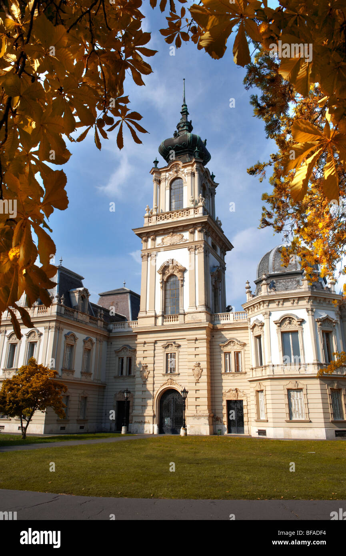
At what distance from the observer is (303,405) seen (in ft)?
77.0

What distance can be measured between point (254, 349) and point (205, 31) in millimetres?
25995

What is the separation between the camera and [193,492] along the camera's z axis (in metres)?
7.46

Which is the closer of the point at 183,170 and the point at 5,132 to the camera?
the point at 5,132

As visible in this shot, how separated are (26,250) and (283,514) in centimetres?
636

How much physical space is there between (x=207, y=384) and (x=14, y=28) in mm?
27155

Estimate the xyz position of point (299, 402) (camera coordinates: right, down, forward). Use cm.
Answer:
(801, 790, 2359)

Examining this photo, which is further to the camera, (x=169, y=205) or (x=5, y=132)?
(x=169, y=205)

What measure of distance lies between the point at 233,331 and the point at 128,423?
40.8 feet

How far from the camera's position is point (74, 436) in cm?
2375

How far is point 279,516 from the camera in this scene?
5.82m

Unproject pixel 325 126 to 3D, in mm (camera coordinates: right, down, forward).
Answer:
(731, -728, 1785)

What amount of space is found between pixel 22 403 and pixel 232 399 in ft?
46.9

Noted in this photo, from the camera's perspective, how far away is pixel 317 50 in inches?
70.7

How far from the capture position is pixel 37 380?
71.9 ft

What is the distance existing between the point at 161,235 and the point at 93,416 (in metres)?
16.4

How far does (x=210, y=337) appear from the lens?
2916 cm

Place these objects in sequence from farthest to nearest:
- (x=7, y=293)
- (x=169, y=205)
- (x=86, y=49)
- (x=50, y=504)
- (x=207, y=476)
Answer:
1. (x=169, y=205)
2. (x=207, y=476)
3. (x=50, y=504)
4. (x=86, y=49)
5. (x=7, y=293)

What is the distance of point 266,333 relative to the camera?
83.4 feet

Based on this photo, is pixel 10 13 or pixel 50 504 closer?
pixel 10 13

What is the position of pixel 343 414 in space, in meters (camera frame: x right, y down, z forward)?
(10.74, 8.59, 23.33)

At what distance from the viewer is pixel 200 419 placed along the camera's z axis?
26.5 m

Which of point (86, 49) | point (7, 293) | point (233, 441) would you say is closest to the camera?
point (7, 293)
